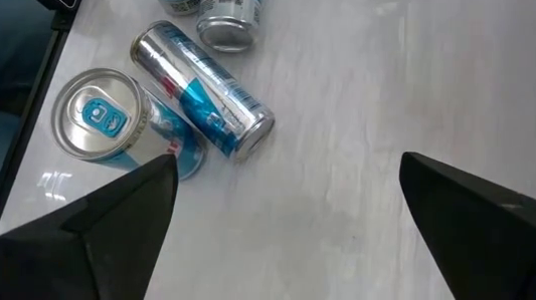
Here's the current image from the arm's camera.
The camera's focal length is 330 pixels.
Give the horizontal offset in the image from the fingertips to the soda can at [229, 115].
A) 3 cm left
B) 3 cm right
Answer: A)
Approach-axis distance from fingertips to the soda can at [229, 115], please.
A) 22 cm
B) 14 cm
C) 9 cm
D) 6 cm
Answer: B)
